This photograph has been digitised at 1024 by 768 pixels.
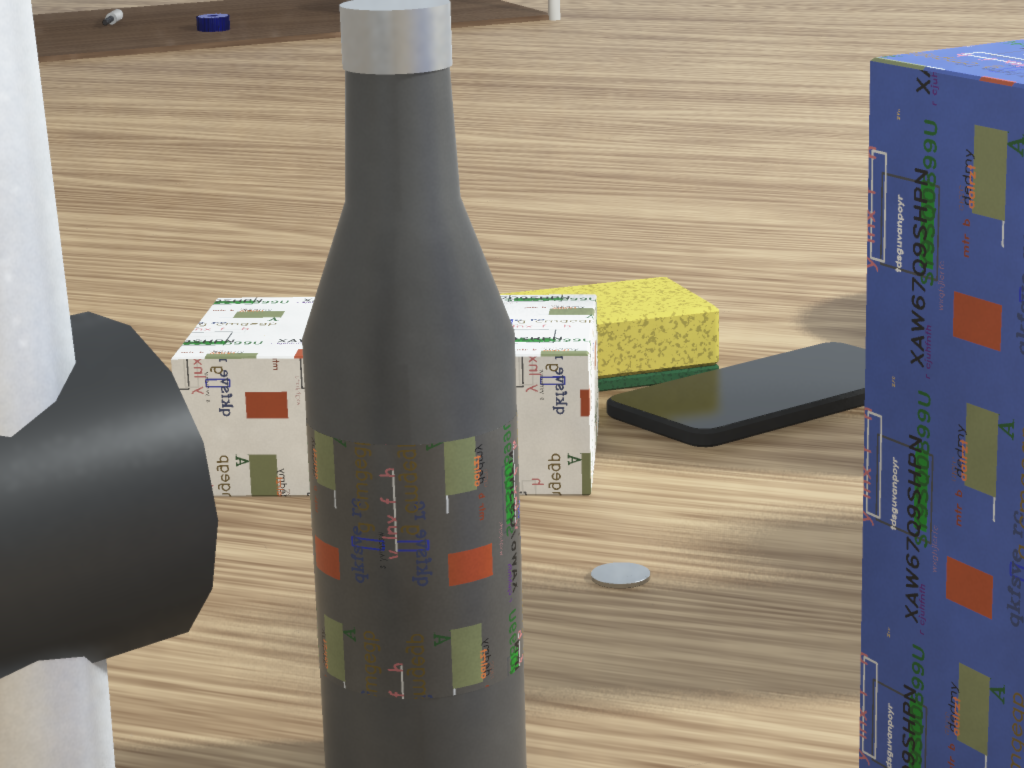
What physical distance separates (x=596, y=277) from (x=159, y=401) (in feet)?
2.691

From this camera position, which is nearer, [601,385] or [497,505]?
[497,505]

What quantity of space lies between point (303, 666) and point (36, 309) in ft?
1.087

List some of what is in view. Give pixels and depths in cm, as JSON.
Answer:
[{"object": "bottle", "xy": [412, 430], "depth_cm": 63.6}]

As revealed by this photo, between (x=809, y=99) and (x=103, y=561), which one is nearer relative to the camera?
(x=103, y=561)

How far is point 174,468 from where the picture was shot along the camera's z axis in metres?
0.488

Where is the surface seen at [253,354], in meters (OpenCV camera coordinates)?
(-0.104, -0.012, 0.940)

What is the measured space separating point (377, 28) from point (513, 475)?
132mm

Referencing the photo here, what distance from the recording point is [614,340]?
42.52 inches

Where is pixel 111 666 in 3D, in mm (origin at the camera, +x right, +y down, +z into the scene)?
(-135, 95, 789)

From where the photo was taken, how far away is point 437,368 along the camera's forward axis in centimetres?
63.3

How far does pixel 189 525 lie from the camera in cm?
49.0

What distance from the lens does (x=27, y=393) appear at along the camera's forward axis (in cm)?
47.2

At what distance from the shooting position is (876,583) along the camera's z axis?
23.55 inches

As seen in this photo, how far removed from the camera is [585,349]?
93.4cm

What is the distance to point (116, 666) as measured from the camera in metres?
0.789

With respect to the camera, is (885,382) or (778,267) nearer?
(885,382)

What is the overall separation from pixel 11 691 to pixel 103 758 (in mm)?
35
